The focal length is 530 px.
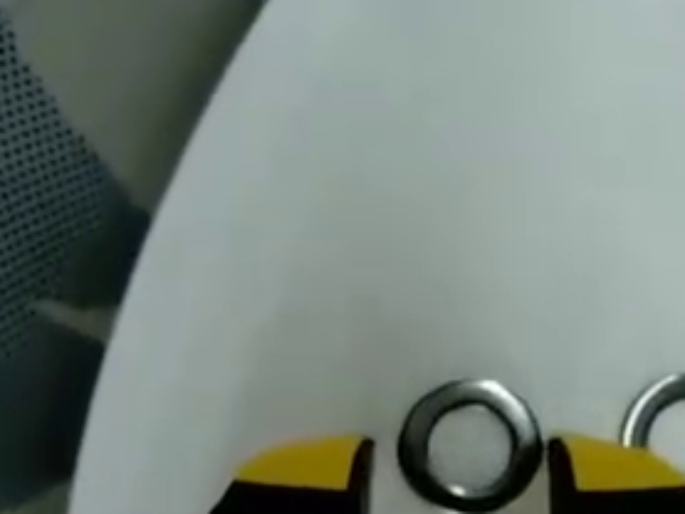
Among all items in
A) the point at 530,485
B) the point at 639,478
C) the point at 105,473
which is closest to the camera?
the point at 639,478

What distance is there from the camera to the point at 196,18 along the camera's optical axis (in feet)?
0.62

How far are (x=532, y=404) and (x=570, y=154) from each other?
0.237 ft

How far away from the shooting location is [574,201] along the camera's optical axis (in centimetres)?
13.5

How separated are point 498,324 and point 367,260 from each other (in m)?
0.04

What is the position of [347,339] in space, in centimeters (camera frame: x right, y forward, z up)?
(0.1, 13.8, -2.2)

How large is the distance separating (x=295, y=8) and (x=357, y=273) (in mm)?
100

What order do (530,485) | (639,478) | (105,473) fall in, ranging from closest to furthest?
(639,478), (530,485), (105,473)

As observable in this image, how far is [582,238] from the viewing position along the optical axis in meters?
0.13

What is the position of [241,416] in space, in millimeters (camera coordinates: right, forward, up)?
(-29, 137, -43)

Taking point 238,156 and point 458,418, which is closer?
point 458,418

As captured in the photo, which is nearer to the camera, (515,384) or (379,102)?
(515,384)

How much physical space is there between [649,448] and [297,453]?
0.09 m

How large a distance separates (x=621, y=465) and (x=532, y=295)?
5.8 centimetres

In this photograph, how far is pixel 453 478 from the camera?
123 mm

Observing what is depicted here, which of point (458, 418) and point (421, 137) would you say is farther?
point (421, 137)

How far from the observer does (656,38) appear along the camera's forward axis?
144 mm

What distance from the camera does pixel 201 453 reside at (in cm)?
13.7

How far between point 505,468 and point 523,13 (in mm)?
143

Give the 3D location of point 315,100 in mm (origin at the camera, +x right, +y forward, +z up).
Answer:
(-9, 160, 49)

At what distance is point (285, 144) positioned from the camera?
15.7 centimetres

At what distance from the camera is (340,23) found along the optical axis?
6.58 inches

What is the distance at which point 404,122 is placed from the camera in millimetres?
152
